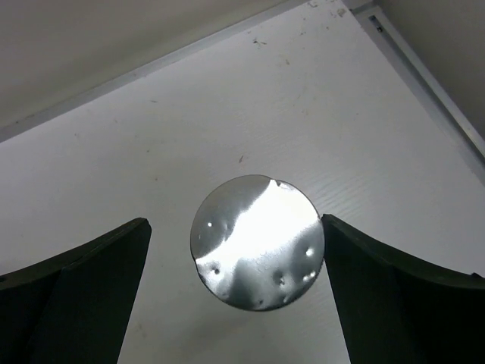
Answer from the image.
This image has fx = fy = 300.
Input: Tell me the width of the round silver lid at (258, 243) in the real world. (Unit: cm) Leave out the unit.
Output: 5.6
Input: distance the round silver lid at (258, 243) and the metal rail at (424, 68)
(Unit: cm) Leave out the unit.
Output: 31.6
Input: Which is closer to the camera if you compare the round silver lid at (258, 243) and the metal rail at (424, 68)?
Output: round silver lid
